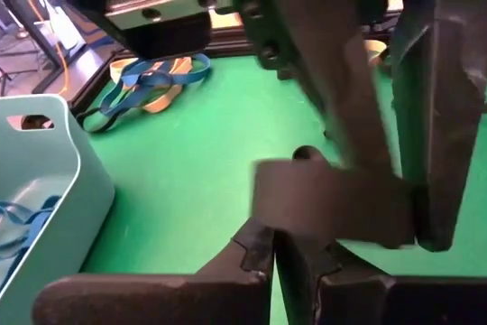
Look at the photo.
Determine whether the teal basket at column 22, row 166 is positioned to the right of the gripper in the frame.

Nope.

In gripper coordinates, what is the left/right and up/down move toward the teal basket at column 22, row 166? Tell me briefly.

You'd move 28.9 centimeters left and 6.8 centimeters down.

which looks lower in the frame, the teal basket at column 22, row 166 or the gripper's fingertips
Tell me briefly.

The gripper's fingertips are lower in the frame.

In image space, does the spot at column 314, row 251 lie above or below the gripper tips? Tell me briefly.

In the photo, the spot at column 314, row 251 is below the gripper tips.

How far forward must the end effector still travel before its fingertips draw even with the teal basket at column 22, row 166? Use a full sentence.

The along-axis distance from the fingertips to the teal basket at column 22, row 166 works out to 23.6 centimeters.

